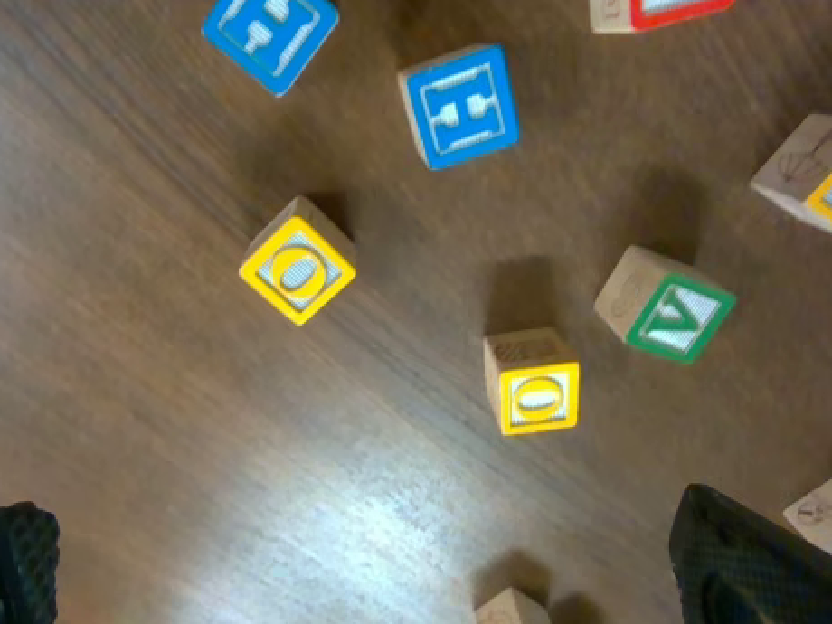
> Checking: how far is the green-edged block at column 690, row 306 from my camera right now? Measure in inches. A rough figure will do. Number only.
8
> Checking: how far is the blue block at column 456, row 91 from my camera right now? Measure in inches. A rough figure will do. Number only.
7
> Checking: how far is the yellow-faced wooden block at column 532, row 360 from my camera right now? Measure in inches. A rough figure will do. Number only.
9
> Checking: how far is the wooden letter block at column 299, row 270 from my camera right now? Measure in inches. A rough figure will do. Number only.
8
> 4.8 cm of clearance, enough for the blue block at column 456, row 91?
Yes.
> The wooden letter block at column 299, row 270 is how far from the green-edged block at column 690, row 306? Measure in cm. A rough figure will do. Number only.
14
